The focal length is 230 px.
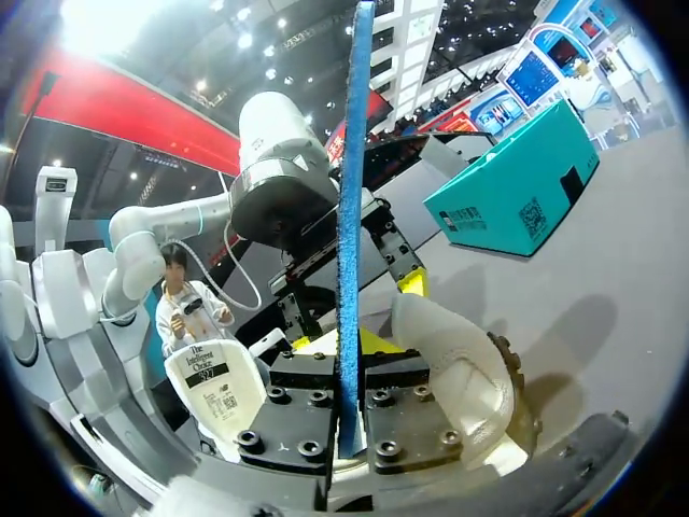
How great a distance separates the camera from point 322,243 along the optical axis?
0.20 metres

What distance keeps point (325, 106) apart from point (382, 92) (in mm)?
2013

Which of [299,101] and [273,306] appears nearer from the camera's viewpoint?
[273,306]

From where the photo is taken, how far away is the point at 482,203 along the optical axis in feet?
0.93

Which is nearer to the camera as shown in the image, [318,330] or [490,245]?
[318,330]

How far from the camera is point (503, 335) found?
17.4cm

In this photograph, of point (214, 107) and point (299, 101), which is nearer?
point (214, 107)

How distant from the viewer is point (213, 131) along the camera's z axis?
4.32 metres

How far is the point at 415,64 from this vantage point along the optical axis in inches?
212.14

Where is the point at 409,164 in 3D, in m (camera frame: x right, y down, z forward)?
(0.753, -1.017, 2.547)

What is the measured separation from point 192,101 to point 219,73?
0.88 m

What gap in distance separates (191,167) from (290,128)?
6.12 m

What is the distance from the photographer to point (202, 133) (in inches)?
161.99

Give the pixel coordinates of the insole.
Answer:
(352,215)

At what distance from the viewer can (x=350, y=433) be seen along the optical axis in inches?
2.85

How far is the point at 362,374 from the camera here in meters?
0.08

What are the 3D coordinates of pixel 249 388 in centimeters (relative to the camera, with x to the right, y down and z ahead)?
(-6.8, 9.7, 12.8)

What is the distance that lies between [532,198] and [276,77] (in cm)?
600.9
